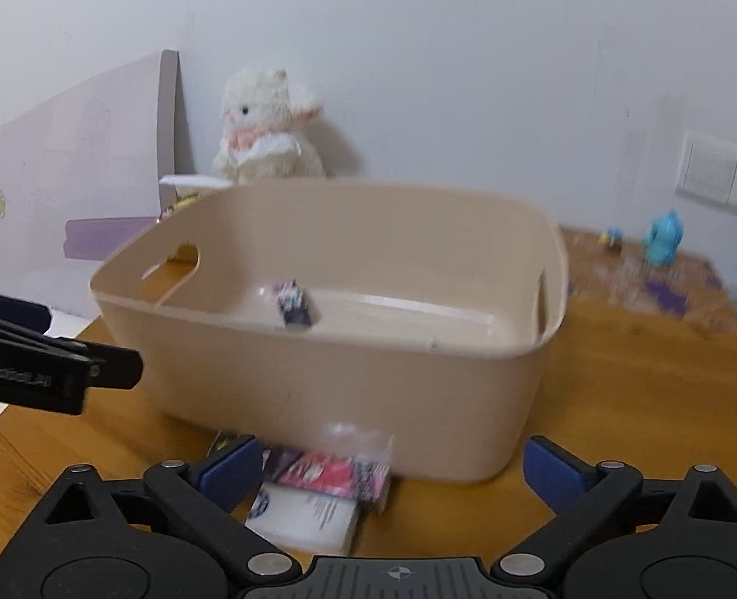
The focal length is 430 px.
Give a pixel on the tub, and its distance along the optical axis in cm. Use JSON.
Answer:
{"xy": [345, 374], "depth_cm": 19.1}

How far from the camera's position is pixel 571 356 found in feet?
1.107

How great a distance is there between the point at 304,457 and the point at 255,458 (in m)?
0.131

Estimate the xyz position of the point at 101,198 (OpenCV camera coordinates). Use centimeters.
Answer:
(-53.4, -21.2, 71.6)

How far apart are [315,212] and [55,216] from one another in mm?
809

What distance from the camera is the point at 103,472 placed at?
25.7 cm

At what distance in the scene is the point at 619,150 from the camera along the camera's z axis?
1.593 ft

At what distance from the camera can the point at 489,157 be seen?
1.848ft

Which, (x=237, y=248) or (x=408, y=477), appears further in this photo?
(x=237, y=248)

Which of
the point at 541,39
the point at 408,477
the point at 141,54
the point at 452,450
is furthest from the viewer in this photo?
the point at 141,54

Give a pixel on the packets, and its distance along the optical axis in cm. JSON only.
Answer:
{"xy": [327, 472], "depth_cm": 23.2}

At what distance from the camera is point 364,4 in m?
0.497

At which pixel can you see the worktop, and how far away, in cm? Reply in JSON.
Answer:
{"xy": [629, 386], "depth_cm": 30.0}

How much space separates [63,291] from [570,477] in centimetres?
115.0

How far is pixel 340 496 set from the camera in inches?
8.64

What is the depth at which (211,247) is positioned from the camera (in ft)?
1.276

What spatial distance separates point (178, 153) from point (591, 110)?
2.287 feet

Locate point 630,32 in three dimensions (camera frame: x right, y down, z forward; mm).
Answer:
(324, -359, 395)

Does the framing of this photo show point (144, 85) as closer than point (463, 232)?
No

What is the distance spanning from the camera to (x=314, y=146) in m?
0.641
